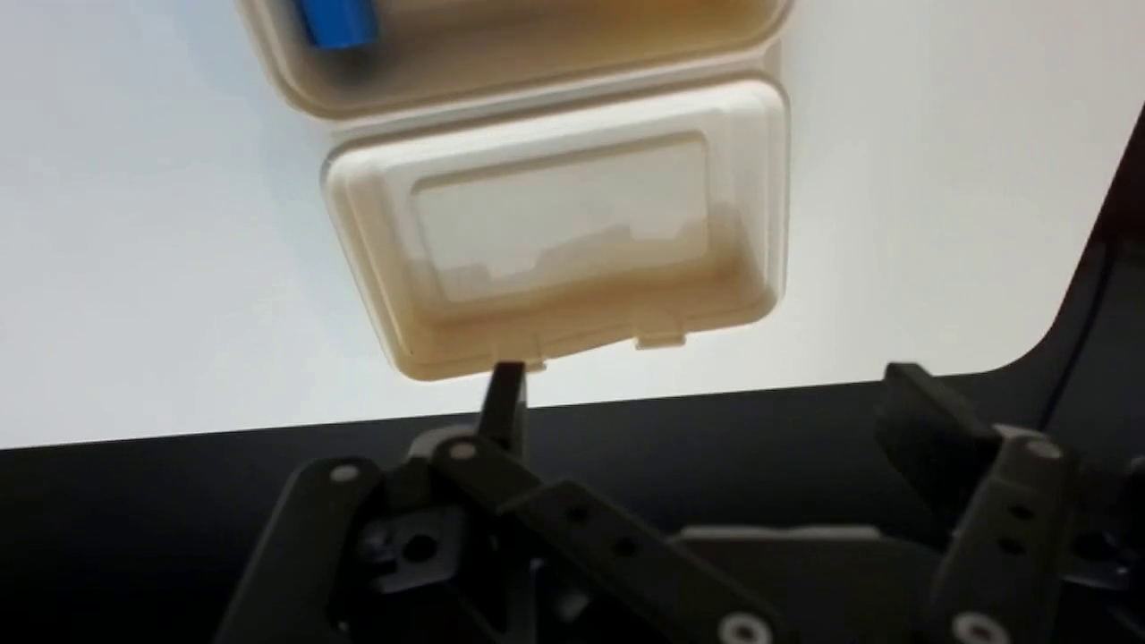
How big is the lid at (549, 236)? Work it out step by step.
Physical size ≈ 23.0 cm
Endpoints: (354, 270), (786, 197)
Size in the image = √((786 - 354)² + (270 - 197)²) = 438 px
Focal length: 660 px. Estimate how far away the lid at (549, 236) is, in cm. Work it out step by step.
Depth = focal length × physical size / size in the image = 660 × 23.0 / 438 = 34.7 cm
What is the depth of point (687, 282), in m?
0.404
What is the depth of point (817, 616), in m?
0.081
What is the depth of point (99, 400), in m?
0.409
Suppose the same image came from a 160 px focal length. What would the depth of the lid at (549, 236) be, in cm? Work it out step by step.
Depth = focal length × physical size / size in the image = 160 × 23.0 / 438 = 8.4 cm
